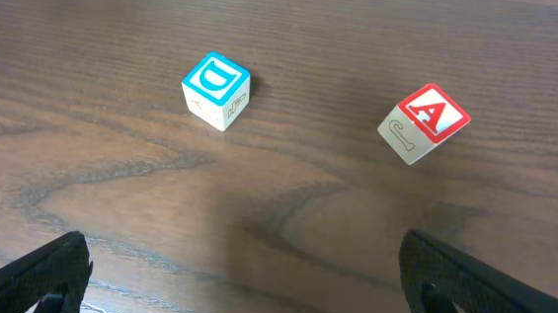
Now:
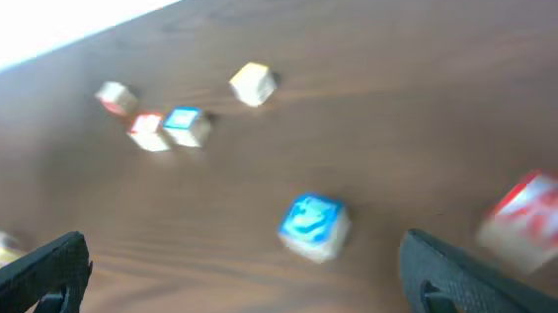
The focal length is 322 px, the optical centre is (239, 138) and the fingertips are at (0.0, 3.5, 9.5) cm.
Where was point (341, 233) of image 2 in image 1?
[240, 104]
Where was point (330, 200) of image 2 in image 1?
[237, 67]
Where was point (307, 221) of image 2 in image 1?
[214, 80]
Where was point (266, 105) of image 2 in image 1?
out of view
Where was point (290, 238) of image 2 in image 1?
[195, 91]
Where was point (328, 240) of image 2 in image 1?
[228, 105]
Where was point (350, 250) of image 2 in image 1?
[245, 121]
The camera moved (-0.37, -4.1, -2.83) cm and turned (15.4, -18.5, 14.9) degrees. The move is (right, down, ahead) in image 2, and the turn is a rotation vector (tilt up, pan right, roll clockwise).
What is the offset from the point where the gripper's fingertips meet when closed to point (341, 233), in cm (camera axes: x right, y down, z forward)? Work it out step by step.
Same point in image 1: (240, 104)
Lens distortion: small
Without the rotation = (240, 104) rotated by (-15.4, 18.5, -14.9) degrees = (350, 178)
Disparity in y = 178 - 233 = -55 px
Pixels from centre = 178 - 138 = 40 px
Depth = (focal length · move down - pixels from centre · move ahead) / disparity = (322 · (-4.1) - 40 · (-2.83)) / (-55) = (-1320.2 - (-113.2)) / (-55) = -1207 / (-55) = 21.9 cm
Right of the camera = (x - centre x) · depth / focal length = (341 - 239) · 21.9 / 322 = 6.9 cm
Down from the camera = (y - centre y) · depth / focal length = (233 - 138) · 21.9 / 322 = 6.5 cm
From the fingertips = (right, down, depth) - fingertips = (6.9, 6.5, 21.9) - (0.0, 3.5, 9.5) = (6.9, 3.0, 12.4) cm
Between the fingers? no
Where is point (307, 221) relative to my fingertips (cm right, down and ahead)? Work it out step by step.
Same point in image 1: (214, 80)
Lens distortion: small
Without the rotation = (214, 80) rotated by (-15.4, 18.5, -14.9) degrees = (316, 161)
Disparity in y = 161 - 221 = -60 px
Pixels from centre = 161 - 138 = 23 px
Depth = (focal length · move down - pixels from centre · move ahead) / disparity = (322 · (-4.1) - 23 · (-2.83)) / (-60) = (-1320.2 - (-65.09)) / (-60) = -1255.11 / (-60) = 20.9 cm
Right of the camera = (x - centre x) · depth / focal length = (307 - 239) · 20.9 / 322 = 4.4 cm
Down from the camera = (y - centre y) · depth / focal length = (221 - 138) · 20.9 / 322 = 5.4 cm
From the fingertips = (right, down, depth) - fingertips = (4.4, 5.4, 20.9) - (0.0, 3.5, 9.5) = (4.4, 1.9, 11.4) cm
Between the fingers? no
